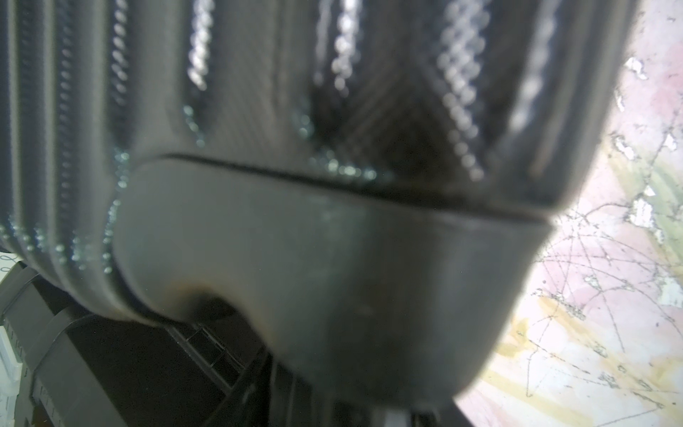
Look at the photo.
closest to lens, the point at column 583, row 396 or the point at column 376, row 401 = point at column 376, row 401
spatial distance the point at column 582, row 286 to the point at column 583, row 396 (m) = 0.080
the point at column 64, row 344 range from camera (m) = 0.182
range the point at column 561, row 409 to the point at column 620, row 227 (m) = 0.141
